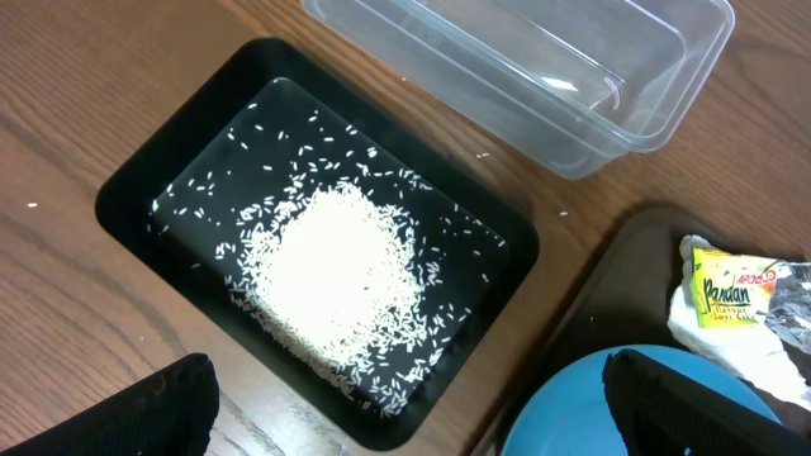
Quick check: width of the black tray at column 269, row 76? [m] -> 0.199 m.
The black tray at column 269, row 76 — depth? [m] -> 0.340 m.
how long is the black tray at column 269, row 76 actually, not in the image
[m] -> 0.280 m.
